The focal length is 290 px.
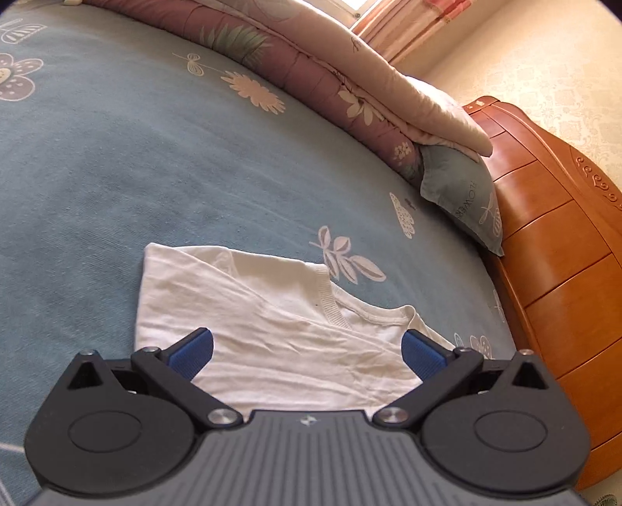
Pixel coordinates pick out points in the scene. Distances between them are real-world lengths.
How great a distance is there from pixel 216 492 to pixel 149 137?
1.043ft

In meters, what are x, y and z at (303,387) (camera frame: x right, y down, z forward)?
(-0.003, 0.095, 0.208)

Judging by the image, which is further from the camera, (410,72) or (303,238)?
(410,72)

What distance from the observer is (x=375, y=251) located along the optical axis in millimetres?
414

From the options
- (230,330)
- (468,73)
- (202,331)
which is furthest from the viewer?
(468,73)

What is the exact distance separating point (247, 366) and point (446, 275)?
20.00 inches

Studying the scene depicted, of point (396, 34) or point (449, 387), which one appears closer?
point (449, 387)

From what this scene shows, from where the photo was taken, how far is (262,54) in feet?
1.761

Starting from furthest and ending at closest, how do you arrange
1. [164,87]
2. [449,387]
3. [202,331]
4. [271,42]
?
[271,42], [164,87], [202,331], [449,387]

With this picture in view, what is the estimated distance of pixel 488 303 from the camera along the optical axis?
69.6 centimetres

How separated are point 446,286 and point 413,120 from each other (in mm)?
489

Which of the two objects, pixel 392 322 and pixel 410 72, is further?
pixel 410 72

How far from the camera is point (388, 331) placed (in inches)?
12.61

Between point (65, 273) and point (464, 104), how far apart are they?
1982 mm

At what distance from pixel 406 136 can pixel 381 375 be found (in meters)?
0.712

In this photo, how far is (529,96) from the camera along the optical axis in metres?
1.031

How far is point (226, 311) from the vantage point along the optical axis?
20.2cm

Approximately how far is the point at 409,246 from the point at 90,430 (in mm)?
526

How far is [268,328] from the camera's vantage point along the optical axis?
0.219 m

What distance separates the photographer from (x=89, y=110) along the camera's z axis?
0.215 metres

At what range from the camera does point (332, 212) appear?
1.310 feet

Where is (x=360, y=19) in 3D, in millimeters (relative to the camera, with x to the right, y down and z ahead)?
(379, -1726, 1493)

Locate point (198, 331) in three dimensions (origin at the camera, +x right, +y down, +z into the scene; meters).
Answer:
(-0.052, 0.033, 0.128)
